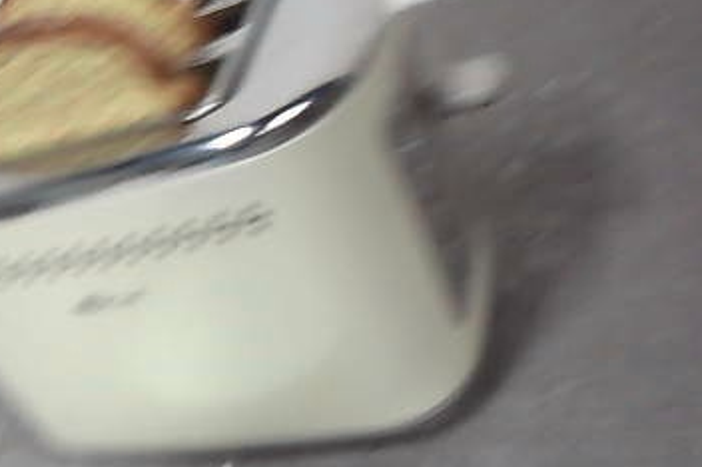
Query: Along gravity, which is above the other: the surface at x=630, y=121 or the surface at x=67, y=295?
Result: surface at x=67, y=295
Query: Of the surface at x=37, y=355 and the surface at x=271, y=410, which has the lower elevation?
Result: surface at x=271, y=410
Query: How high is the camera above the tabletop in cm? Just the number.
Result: 31.1
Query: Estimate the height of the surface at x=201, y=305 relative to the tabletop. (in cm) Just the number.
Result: 10.8
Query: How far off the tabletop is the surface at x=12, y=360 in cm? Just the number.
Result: 9.2
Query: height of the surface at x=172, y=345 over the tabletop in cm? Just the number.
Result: 8.9
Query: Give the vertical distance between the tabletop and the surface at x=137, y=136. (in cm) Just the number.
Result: 17.9
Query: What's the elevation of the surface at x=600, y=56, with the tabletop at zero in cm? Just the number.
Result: 0.0
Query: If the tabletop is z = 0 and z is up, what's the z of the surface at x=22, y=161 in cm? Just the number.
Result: 17.9
